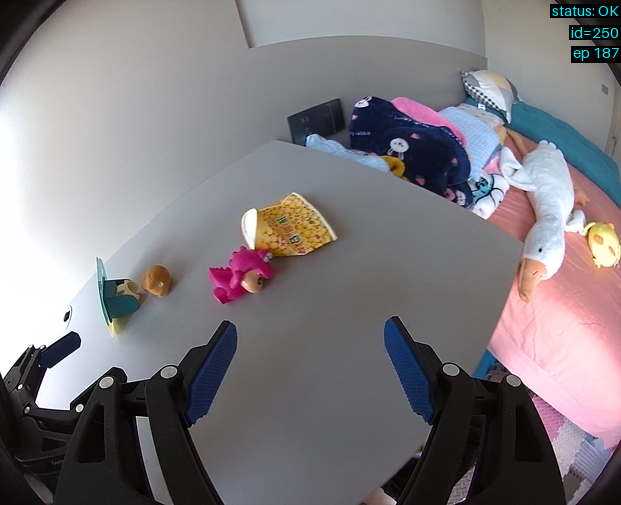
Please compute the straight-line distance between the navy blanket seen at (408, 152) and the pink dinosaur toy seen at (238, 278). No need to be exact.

41cm

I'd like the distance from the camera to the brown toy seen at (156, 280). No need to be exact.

23cm

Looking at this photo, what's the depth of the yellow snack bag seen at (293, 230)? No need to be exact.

26cm

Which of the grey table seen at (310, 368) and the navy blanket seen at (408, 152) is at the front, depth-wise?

the grey table

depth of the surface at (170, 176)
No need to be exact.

36cm

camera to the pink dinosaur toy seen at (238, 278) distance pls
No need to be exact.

20cm

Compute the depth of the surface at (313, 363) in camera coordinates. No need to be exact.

18cm

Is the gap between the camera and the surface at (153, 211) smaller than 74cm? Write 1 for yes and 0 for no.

1

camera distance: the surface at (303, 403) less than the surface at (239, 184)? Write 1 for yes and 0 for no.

1

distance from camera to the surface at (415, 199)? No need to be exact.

27cm

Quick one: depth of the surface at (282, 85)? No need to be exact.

40cm

